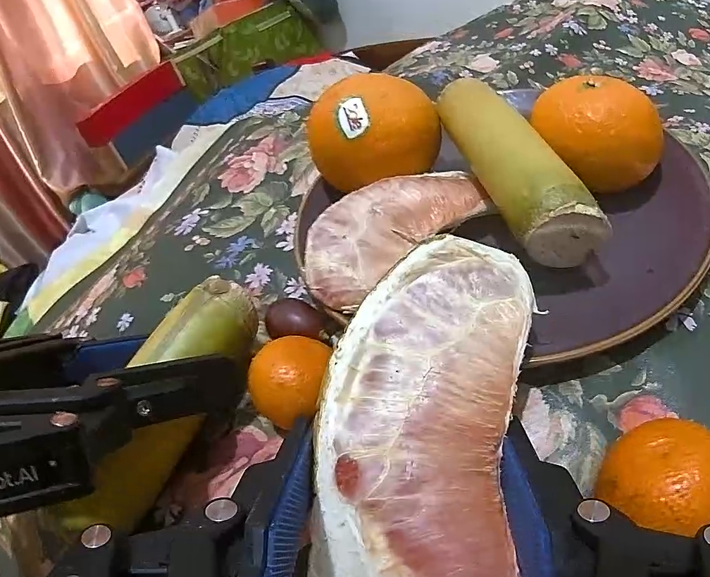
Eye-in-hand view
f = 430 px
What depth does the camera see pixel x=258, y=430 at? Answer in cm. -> It's 14.6 centimetres away.
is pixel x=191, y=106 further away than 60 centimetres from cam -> Yes
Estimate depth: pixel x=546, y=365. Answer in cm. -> That's 12.9 centimetres.
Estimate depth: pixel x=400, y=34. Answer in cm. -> Approximately 145.0 centimetres.
